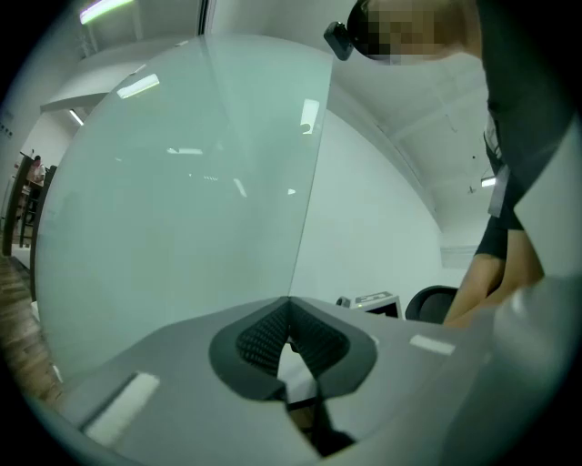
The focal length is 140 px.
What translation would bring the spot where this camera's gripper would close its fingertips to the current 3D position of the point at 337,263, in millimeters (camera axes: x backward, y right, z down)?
(-586, 239, 114)

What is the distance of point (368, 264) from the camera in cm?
78.3

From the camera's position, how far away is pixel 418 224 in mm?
1172

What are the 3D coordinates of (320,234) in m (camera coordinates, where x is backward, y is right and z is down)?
(-0.679, 0.148, 0.012)

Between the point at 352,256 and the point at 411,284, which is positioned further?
the point at 411,284

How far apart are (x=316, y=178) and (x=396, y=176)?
971 millimetres

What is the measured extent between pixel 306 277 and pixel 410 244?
113.0 cm

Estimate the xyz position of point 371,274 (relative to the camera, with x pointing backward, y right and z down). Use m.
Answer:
(-0.784, 0.512, 0.272)

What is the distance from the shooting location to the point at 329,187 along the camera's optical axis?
28.81 inches

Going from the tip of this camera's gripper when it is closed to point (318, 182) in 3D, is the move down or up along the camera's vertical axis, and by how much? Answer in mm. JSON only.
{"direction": "up", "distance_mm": 321}

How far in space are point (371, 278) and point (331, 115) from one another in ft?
3.96

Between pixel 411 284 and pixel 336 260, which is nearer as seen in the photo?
pixel 336 260

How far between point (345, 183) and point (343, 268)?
502 mm

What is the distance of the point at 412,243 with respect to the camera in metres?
1.06

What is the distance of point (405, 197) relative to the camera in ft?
3.60

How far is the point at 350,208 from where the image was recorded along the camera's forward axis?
0.78 meters

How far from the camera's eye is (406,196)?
1.11 m

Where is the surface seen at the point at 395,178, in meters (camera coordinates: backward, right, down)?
(-1.056, 0.970, -0.496)

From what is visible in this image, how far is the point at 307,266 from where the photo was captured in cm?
63.0

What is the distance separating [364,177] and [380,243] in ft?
1.57

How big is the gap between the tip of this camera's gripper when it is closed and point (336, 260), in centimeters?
63.9

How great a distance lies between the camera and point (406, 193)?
1128 mm

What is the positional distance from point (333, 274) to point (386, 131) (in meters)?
1.98
